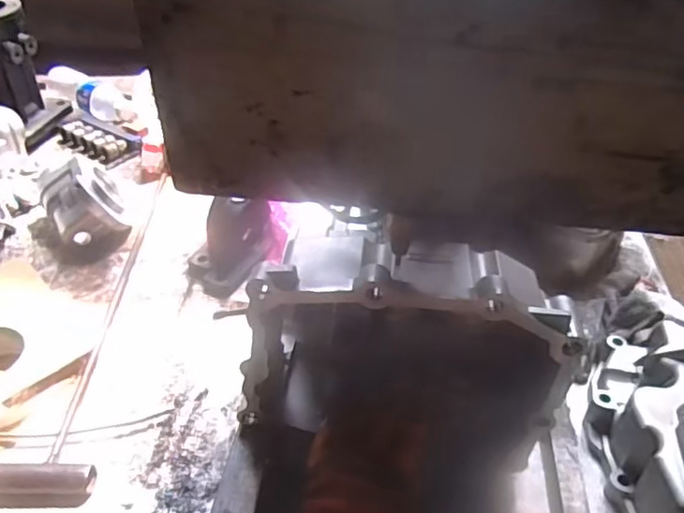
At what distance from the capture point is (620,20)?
0.714ft

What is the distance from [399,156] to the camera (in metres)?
0.27

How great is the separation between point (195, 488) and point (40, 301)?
318mm

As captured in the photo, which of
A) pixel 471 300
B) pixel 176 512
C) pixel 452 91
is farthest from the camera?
pixel 176 512

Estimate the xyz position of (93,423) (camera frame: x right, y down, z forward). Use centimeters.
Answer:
(-23.6, 15.9, 57.9)

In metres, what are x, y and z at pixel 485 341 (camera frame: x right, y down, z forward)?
(0.124, 0.073, 0.528)

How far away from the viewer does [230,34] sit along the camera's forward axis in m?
0.24

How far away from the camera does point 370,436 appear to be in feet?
1.48

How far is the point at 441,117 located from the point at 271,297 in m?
0.21

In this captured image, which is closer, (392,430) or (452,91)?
(452,91)

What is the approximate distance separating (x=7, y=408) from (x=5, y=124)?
52.5cm

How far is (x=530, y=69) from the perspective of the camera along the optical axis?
232 mm

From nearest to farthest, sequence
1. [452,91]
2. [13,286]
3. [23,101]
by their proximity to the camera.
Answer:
[452,91] → [13,286] → [23,101]

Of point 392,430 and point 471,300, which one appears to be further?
point 392,430

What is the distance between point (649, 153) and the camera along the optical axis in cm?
25.3

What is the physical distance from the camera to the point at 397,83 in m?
0.24

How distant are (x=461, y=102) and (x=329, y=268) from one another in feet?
0.71

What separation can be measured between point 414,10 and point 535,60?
49 mm

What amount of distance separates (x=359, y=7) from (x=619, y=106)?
0.11 meters

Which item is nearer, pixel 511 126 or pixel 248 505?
pixel 511 126

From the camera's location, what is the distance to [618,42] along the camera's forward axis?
223 mm

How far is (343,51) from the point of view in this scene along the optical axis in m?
0.24

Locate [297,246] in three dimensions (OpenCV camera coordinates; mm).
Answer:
(-34, -8, 467)
